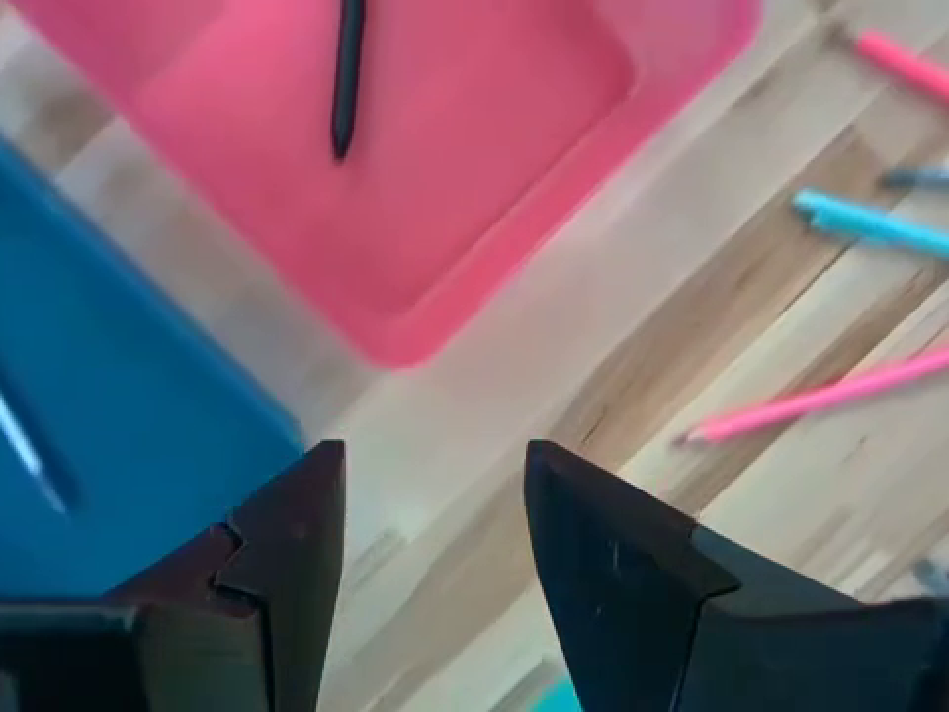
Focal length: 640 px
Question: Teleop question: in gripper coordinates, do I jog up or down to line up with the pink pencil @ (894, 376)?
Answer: down

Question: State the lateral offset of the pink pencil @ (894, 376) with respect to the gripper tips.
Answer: right: 22.9 cm

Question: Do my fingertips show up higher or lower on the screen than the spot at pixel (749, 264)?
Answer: lower

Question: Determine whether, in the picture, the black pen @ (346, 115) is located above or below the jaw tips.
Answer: above

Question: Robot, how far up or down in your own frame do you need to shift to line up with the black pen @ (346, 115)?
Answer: up: 6.1 cm

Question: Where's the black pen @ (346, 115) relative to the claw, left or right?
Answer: left

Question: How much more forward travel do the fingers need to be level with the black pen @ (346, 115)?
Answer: 19.1 cm

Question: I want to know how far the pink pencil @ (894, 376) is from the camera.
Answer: 29.9 cm

